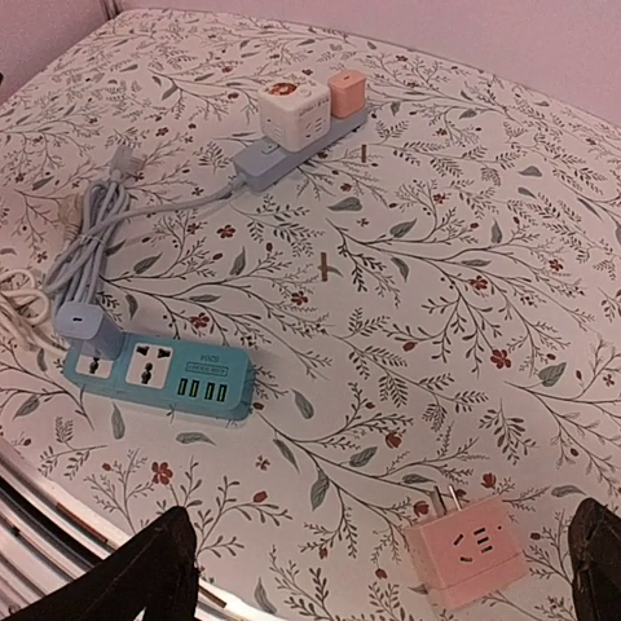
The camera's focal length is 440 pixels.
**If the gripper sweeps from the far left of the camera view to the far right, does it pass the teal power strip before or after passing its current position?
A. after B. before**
B.

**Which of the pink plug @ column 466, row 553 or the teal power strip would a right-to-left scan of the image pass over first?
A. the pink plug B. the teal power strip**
A.

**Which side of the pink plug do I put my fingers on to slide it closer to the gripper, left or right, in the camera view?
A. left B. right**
B.

